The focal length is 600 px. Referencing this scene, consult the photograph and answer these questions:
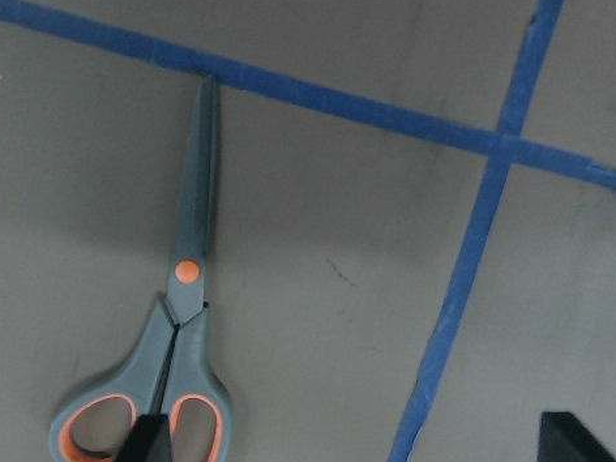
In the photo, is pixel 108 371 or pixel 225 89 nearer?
pixel 225 89

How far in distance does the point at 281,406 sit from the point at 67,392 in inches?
3.89

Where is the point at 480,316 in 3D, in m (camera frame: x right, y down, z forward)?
(0.077, 0.038, 0.268)

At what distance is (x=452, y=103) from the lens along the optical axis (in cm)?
25.3

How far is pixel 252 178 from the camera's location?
0.26 m

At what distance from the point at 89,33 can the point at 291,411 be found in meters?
0.19

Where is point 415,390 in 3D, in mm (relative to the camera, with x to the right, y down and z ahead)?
(49, 73, 273)

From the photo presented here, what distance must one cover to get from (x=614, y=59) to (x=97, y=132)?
21.7 centimetres

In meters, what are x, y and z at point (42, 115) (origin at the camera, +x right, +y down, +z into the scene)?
(-0.112, -0.049, 0.256)

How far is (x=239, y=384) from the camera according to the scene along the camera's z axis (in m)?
0.28

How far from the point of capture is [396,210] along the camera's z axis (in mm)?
261

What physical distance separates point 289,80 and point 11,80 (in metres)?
0.12

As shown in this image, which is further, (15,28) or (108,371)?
(108,371)

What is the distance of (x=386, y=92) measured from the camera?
253 millimetres

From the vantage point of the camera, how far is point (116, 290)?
0.27 metres

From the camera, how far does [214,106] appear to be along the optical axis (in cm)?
25.1

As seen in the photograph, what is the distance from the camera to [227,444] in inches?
10.75

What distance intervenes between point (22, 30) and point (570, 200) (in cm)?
24.1

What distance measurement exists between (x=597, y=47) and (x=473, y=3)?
2.14 inches

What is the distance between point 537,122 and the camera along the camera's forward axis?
25.5cm
